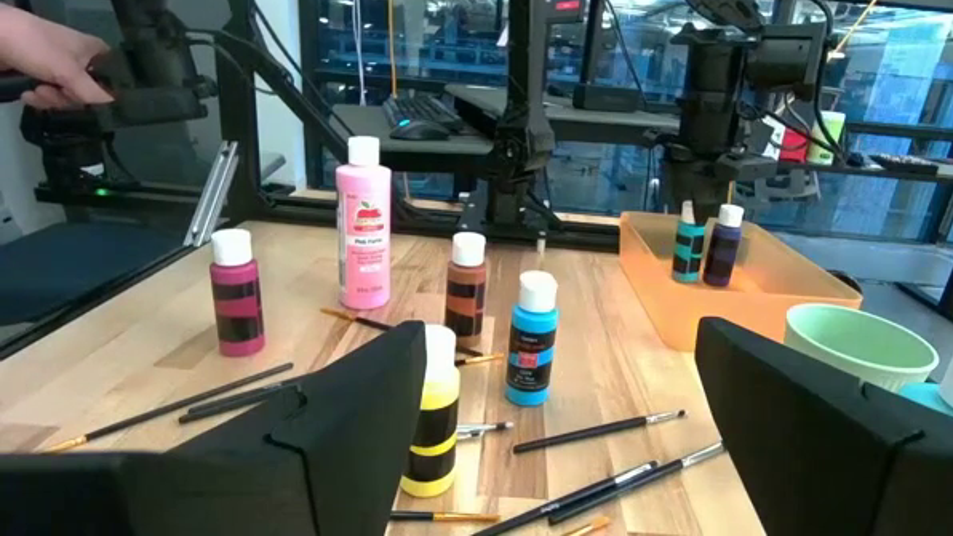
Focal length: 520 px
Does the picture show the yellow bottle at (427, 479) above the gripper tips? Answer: no
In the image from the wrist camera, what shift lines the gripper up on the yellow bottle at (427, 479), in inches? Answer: left by 2.5 and down by 6.9
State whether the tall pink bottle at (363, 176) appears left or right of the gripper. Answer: left
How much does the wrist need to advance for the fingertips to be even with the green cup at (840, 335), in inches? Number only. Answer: 8.4
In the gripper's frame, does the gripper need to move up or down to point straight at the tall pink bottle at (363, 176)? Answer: down
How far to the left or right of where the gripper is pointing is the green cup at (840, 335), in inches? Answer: right by 8.1
